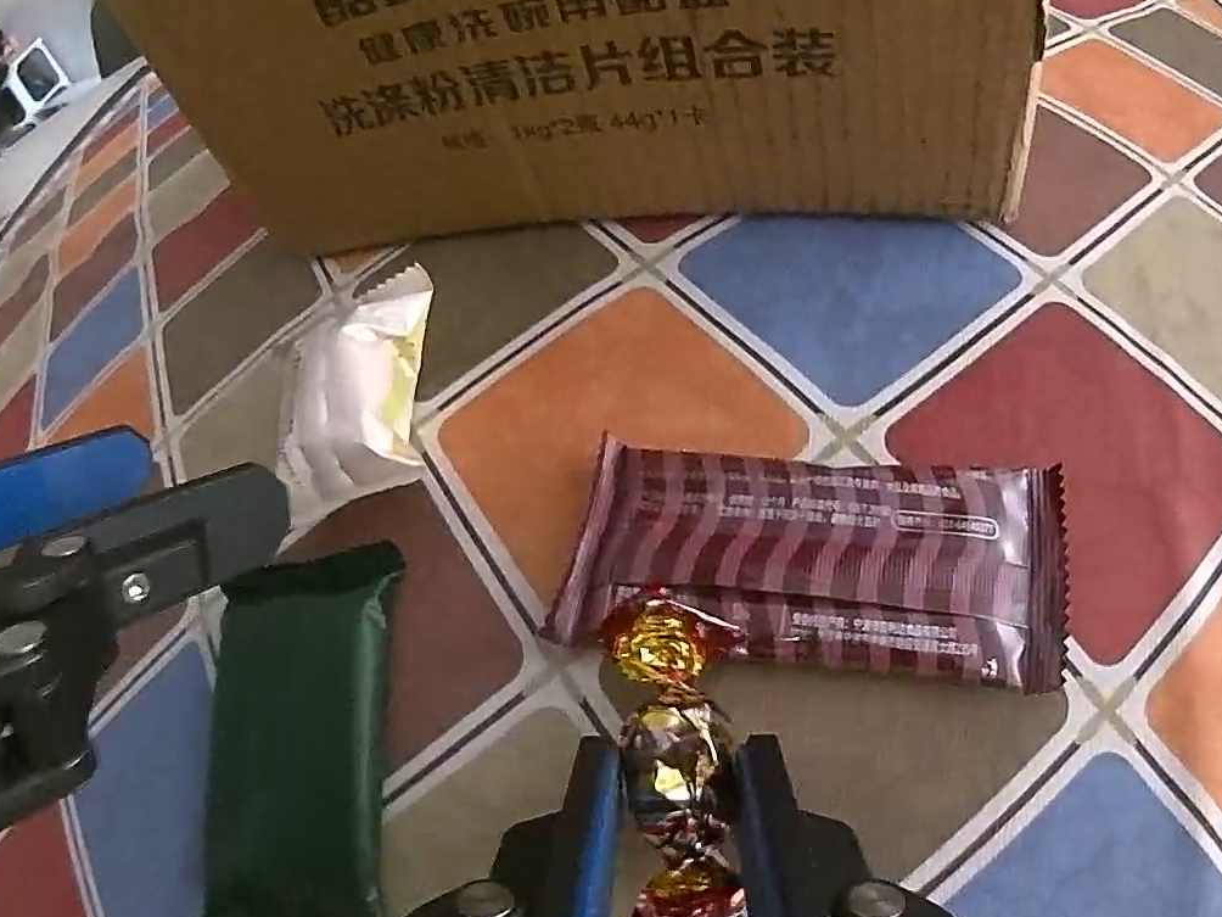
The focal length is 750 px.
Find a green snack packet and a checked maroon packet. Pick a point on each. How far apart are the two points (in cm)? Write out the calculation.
Green snack packet: pixel (303, 632), depth ~ 14.6 cm
Checked maroon packet: pixel (932, 571), depth ~ 12.9 cm
Difference in the image plane ~ 12.6 cm
Depth difference = 14.6 - 12.9 = 1.7 cm
Straight-line distance = sqrt(difference in the image plane**2 + depth difference**2) = sqrt(12.6**2 + 1.7**2) = 12.7 cm
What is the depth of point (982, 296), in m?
0.16
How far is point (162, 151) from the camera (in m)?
0.34
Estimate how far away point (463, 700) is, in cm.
14.5
